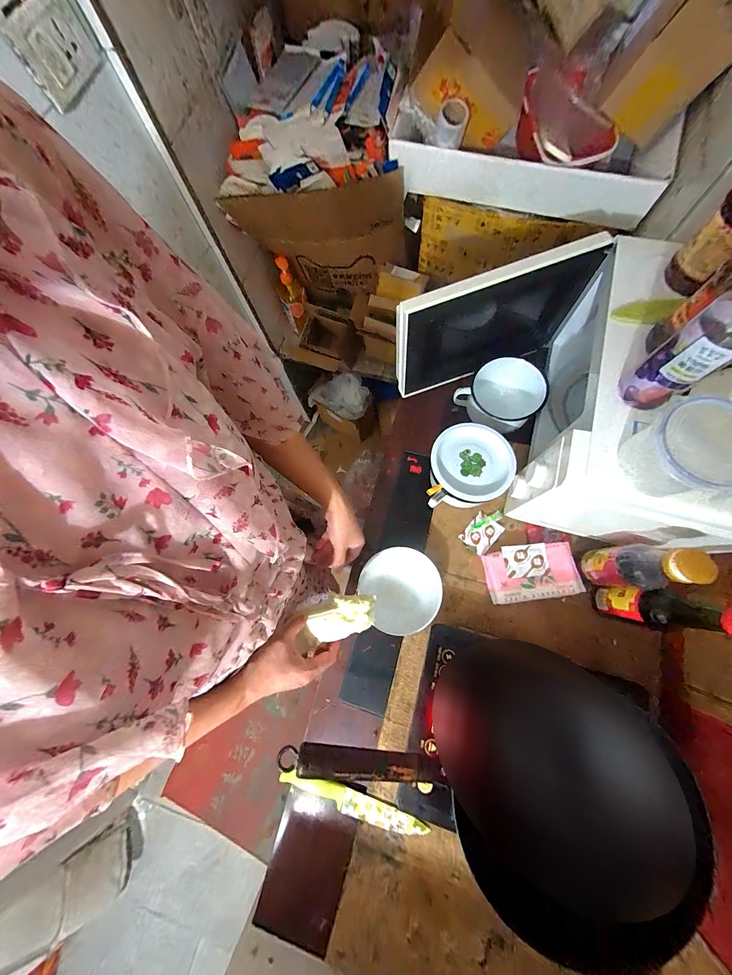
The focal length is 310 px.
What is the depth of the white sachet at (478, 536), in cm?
63.4
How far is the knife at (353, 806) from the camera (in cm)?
52.9
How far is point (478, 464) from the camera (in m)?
0.57
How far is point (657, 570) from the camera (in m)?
0.43
